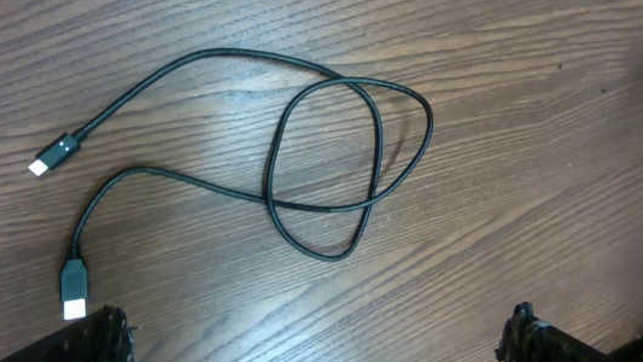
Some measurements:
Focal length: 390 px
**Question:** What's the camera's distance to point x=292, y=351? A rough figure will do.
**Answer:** 31 cm

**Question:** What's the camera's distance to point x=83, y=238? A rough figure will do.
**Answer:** 26 cm

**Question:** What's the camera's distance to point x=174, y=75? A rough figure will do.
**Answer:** 26 cm

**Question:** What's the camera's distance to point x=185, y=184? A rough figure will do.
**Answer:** 27 cm

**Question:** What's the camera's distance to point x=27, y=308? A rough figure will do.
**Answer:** 25 cm

